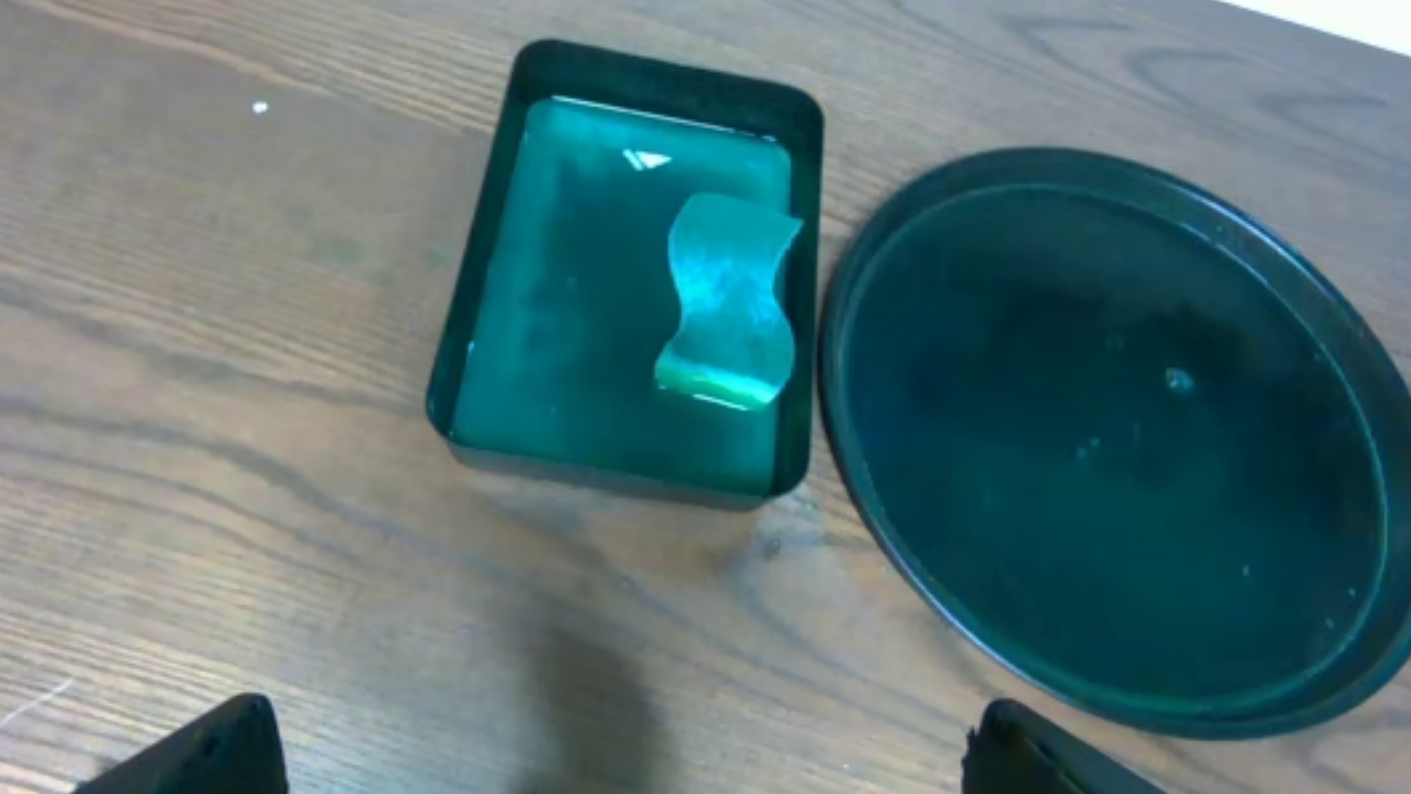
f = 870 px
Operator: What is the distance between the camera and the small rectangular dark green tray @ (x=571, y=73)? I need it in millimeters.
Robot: 528 millimeters or so.
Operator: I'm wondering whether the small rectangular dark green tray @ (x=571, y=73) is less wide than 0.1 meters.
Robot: no
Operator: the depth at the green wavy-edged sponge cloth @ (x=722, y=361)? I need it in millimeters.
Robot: 447 millimeters, roughly.
